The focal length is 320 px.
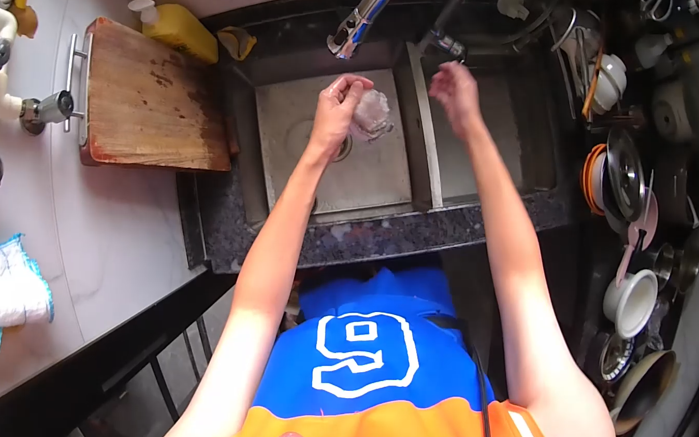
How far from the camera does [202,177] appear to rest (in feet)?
2.137

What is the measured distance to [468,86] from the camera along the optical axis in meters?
0.462

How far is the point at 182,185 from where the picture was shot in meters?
0.606

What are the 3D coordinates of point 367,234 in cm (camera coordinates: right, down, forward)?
(4.0, 3.5, 68.7)

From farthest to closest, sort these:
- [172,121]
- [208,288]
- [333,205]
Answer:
1. [333,205]
2. [208,288]
3. [172,121]

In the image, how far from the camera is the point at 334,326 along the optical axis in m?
0.413

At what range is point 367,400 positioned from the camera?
268mm

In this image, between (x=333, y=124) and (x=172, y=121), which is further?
(x=172, y=121)

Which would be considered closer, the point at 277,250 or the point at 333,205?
the point at 277,250

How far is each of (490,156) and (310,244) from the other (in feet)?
1.341

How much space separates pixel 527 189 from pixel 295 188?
2.365 feet

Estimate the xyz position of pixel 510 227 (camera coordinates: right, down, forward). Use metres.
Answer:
(0.228, 0.016, 0.409)

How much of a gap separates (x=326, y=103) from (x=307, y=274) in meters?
0.604

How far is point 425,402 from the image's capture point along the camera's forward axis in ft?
0.838

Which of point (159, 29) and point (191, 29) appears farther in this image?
point (191, 29)

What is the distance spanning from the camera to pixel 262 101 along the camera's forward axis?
33.24 inches

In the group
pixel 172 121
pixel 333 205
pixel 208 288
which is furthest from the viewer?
pixel 333 205

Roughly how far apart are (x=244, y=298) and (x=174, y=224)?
0.987 ft

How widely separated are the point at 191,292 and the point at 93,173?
14.86 inches

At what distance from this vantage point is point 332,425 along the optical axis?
23.6 centimetres

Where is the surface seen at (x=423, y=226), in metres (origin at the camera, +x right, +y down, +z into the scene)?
(0.162, 0.018, 0.687)

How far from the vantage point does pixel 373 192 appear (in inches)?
34.58

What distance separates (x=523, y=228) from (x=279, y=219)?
339 millimetres
